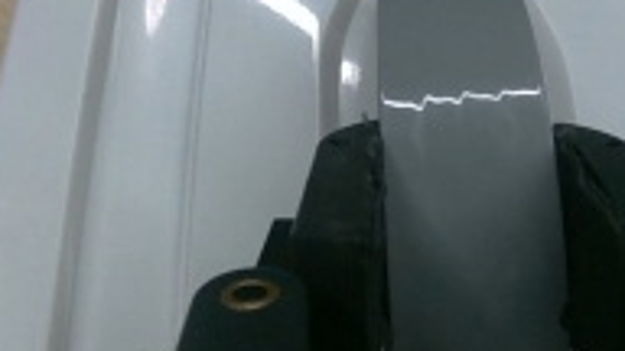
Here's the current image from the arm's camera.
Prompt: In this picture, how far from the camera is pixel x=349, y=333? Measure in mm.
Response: Roughly 77 mm.

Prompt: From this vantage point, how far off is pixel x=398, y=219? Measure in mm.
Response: It's 95 mm away.

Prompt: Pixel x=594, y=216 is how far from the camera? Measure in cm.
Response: 8.1 cm, roughly.

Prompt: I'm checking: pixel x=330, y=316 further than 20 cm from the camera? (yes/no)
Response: no

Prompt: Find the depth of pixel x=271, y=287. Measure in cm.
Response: Its depth is about 7.3 cm.

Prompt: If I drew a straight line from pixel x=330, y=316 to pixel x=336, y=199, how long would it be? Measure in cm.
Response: That's roughly 1.3 cm.

